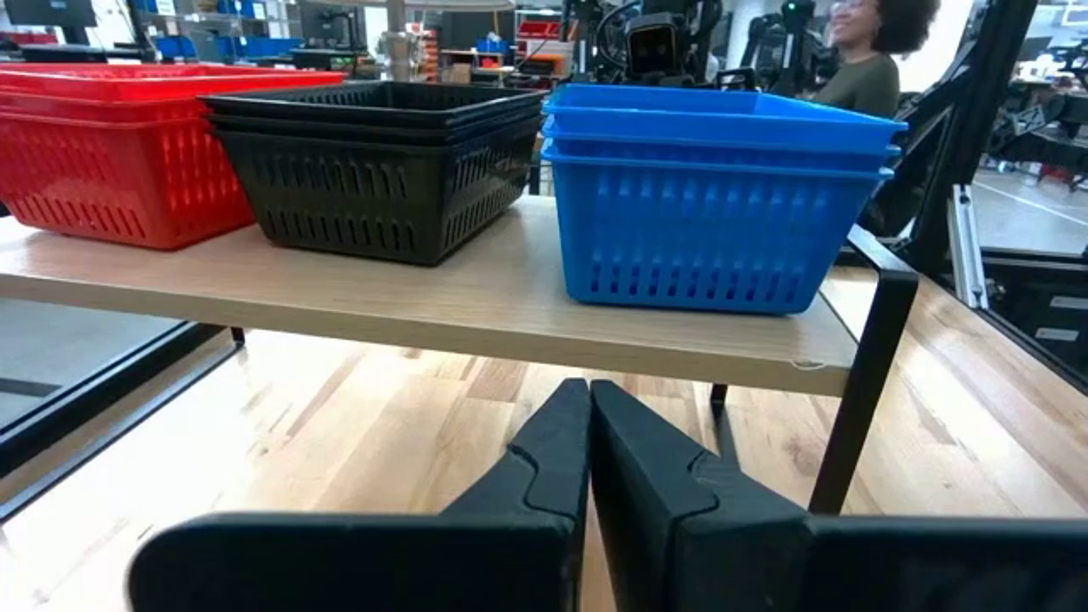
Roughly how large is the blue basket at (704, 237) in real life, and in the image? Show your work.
Actual size ≈ 9.8 cm
Edge pixels: (559, 221), (838, 245)
Size in pixels = √((838 - 559)² + (245 - 221)²) = 280 px
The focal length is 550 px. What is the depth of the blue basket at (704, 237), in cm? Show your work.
Distance = focal length · actual size / size in pixels = 550 · 9.8 / 280 = 19.2 cm
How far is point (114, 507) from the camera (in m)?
0.31
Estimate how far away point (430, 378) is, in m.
0.44
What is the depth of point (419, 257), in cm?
24.4
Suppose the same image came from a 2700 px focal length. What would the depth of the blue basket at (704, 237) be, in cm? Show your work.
Distance = focal length · actual size / size in pixels = 2700 · 9.8 / 280 = 94.5 cm
